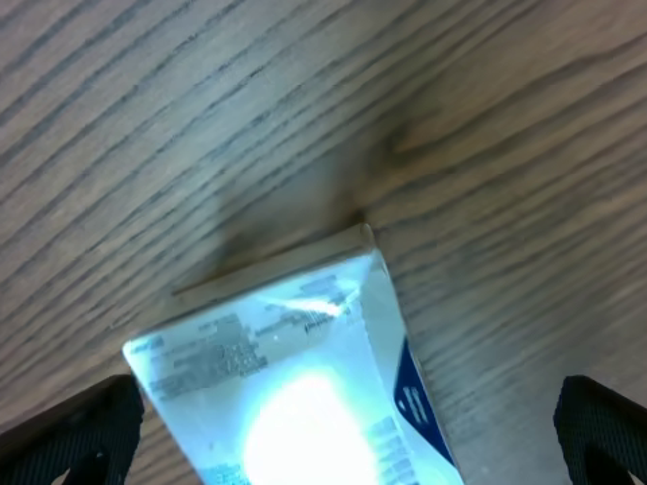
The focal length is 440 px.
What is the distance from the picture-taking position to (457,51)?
0.140 meters

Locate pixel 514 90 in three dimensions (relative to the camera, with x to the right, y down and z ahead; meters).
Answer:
(0.064, -0.051, 0.143)

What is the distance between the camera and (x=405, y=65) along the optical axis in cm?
14.2

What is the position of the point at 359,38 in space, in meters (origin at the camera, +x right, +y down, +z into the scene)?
(0.012, -0.066, 0.140)

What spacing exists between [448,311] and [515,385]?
44mm

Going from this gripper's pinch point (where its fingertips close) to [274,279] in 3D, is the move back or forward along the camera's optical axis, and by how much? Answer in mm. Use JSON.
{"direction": "forward", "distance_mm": 34}

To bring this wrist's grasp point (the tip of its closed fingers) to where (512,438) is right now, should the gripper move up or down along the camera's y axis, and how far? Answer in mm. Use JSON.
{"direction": "down", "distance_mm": 48}

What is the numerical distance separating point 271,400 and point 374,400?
3.1 centimetres

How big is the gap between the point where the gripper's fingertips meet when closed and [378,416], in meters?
0.046

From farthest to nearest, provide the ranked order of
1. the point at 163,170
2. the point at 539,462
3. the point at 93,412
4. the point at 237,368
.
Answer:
the point at 539,462, the point at 163,170, the point at 237,368, the point at 93,412

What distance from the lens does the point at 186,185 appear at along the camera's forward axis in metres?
0.153

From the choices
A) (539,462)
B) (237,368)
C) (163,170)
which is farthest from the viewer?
(539,462)

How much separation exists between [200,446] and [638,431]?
0.115 m

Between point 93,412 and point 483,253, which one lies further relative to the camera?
point 483,253

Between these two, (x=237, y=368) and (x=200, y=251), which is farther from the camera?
(x=200, y=251)

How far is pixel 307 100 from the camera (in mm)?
145

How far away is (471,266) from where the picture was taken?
16.0 cm

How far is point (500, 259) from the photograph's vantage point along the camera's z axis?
0.159 m

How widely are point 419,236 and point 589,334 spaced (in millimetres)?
80

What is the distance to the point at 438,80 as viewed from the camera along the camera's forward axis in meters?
0.143

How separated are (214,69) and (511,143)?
0.337 ft

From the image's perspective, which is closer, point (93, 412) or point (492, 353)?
point (93, 412)

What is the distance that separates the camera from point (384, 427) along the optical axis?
136 mm

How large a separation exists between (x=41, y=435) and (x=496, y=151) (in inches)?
5.68

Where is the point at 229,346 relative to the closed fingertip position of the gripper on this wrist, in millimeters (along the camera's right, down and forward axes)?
(-31, -4, 32)

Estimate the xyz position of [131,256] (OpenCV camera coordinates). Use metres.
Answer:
(-0.069, 0.005, 0.160)

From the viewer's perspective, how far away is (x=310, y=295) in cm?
12.3
